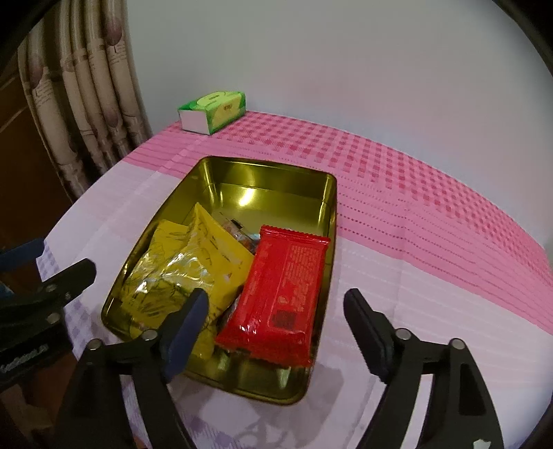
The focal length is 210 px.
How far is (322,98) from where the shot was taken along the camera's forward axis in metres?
0.39

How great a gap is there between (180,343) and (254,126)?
45.0cm

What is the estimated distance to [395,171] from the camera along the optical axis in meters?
0.34

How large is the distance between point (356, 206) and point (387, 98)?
271 millimetres

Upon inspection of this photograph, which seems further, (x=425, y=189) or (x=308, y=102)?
(x=308, y=102)

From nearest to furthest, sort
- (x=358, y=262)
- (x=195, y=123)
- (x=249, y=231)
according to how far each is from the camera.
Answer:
(x=358, y=262) < (x=249, y=231) < (x=195, y=123)

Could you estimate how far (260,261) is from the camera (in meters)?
0.16

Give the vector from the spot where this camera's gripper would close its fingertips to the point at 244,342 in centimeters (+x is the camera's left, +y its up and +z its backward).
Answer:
(2.0, -3.1, 0.8)

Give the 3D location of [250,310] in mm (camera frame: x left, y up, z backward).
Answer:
(16, -50, -135)

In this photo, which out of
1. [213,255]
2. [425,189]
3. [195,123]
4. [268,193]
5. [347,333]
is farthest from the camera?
[195,123]

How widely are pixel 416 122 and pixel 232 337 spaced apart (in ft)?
1.59

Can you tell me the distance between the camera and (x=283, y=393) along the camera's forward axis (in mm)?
143

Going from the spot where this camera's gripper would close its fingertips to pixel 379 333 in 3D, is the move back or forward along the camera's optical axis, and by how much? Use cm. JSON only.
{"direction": "back", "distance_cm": 6.1}

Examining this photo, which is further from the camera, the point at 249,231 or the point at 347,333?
the point at 249,231

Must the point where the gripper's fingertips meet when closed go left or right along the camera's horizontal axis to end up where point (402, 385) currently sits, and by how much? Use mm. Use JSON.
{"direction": "right", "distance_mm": 36}

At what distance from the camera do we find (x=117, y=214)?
0.26m

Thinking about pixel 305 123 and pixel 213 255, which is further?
pixel 305 123

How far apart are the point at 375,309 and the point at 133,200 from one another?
36.4 centimetres

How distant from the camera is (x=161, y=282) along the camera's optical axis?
0.380 feet

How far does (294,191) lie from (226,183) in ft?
0.32

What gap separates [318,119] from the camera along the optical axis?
435mm

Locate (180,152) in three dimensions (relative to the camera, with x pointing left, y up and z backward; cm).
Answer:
(18.3, 16.0, -36.1)

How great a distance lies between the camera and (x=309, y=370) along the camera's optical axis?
0.12 meters

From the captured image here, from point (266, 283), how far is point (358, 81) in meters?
0.43

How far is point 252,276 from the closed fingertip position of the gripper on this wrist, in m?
0.03

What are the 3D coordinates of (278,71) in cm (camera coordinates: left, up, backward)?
(-0.8, 37.2, -37.9)

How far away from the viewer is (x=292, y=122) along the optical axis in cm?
43.7
